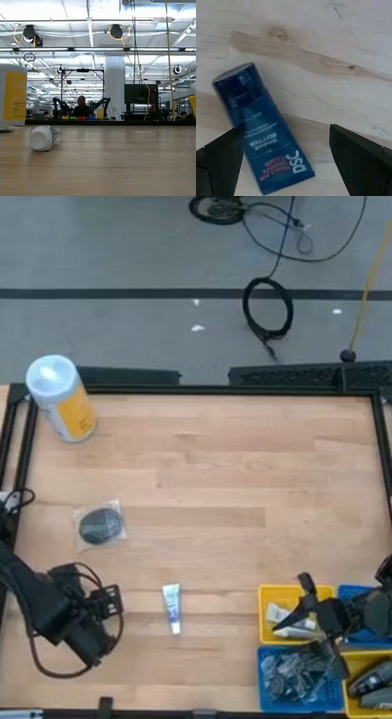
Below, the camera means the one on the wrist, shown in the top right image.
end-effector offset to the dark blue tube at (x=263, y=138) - 1.4cm to the left, 1.0cm down and 0.6cm forward
